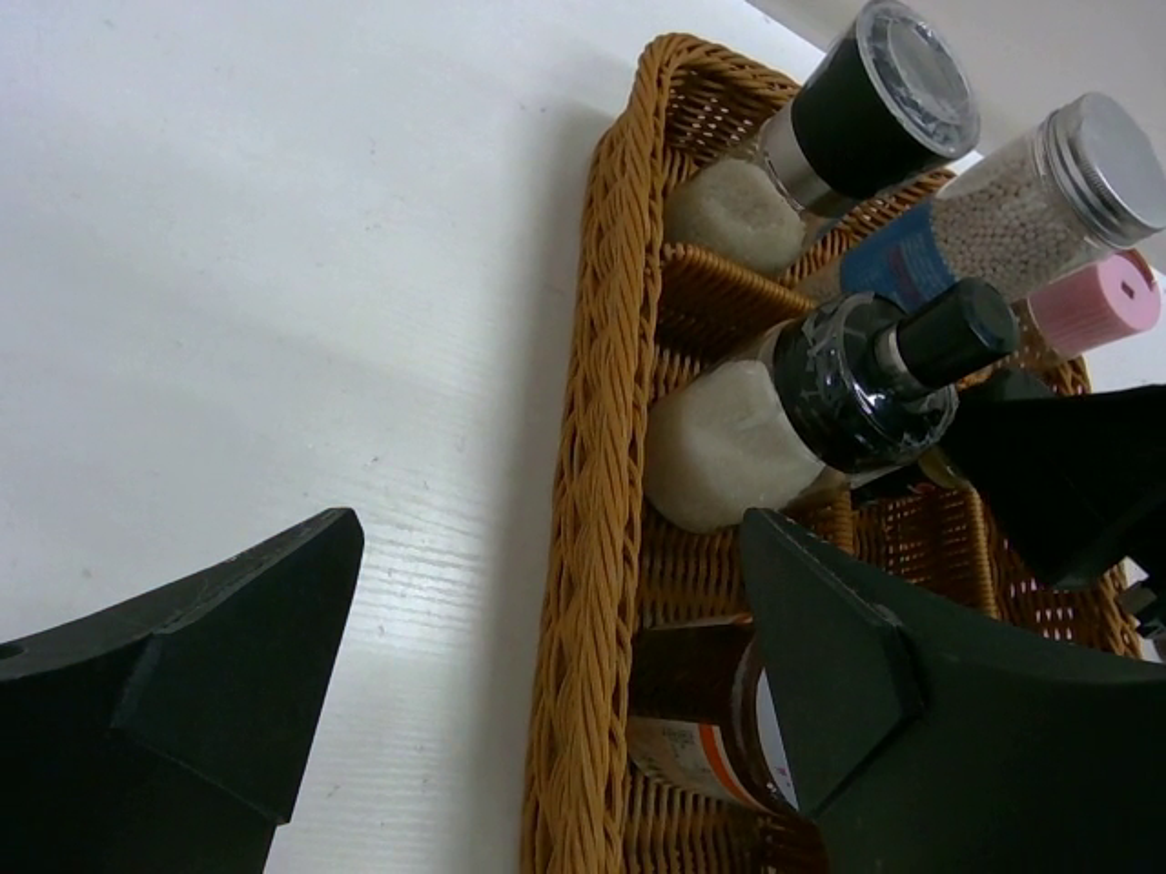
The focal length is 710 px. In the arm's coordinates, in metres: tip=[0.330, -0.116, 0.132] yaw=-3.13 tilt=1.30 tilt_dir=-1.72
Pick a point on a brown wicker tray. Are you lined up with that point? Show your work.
Brown wicker tray: at (924, 541)
Spot straight below the gripper: (395, 606)
Offset right in the picture ≈ 0.241 m
Offset up in the picture ≈ 0.041 m
Picture right, in the arm's axes = (cos(yaw), sin(yaw)) = (cos(-3.13), sin(-3.13)) = (-1.000, -0.012)
Picture up, in the arm's axes = (-sin(yaw), cos(yaw)) = (0.012, -1.000)
Move = offset right × picture right + offset up × picture up = 0.241 × (-1.000, -0.012) + 0.041 × (0.012, -1.000) = (-0.241, -0.044) m
New position = tip + move = (0.330, -0.116) + (-0.241, -0.044) = (0.089, -0.160) m
Distance to move = √((-0.241)² + (-0.044)²) = 0.245 m
Lined up (within 0.02 m)? 0.245 ≥ 0.02, so no
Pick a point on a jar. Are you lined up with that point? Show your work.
Jar: at (1075, 192)
Spot straight below the gripper: (395, 606)
Offset right in the picture ≈ 0.189 m
Offset up in the picture ≈ 0.135 m
Picture right, in the arm's axes = (cos(yaw), sin(yaw)) = (cos(-3.13), sin(-3.13)) = (-1.000, -0.012)
Picture up, in the arm's axes = (-sin(yaw), cos(yaw)) = (0.012, -1.000)
Move = offset right × picture right + offset up × picture up = 0.189 × (-1.000, -0.012) + 0.135 × (0.012, -1.000) = (-0.187, -0.137) m
New position = tip + move = (0.330, -0.116) + (-0.187, -0.137) = (0.143, -0.253) m
Distance to move = √((-0.187)² + (-0.137)²) = 0.232 m
Lined up (within 0.02 m)? 0.232 ≥ 0.02, so no
